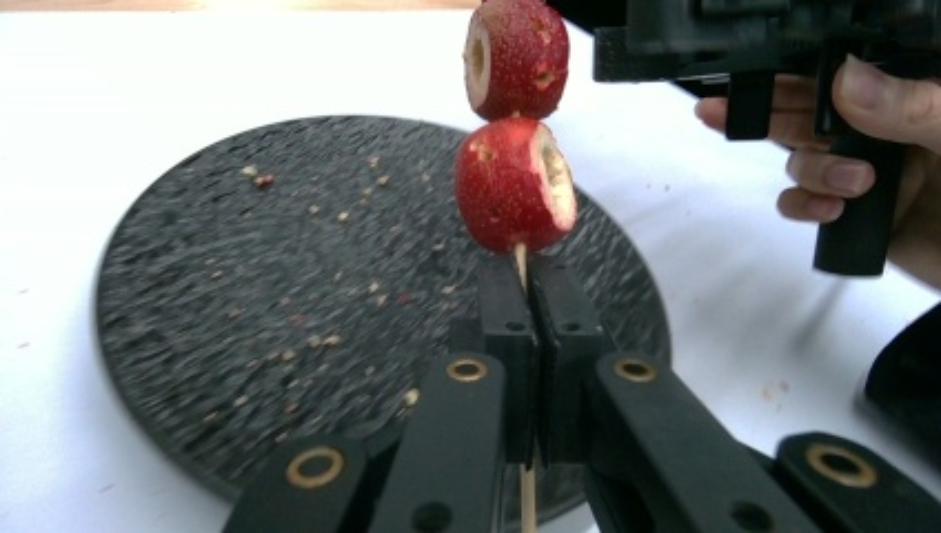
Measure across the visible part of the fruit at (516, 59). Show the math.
True span ~ 2.5 cm
Endpoints: (464, 59), (567, 59)
Span in the image = 567 - 464 = 103 px
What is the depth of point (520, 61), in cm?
10.1
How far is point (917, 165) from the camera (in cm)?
17.9
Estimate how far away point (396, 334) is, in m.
0.176
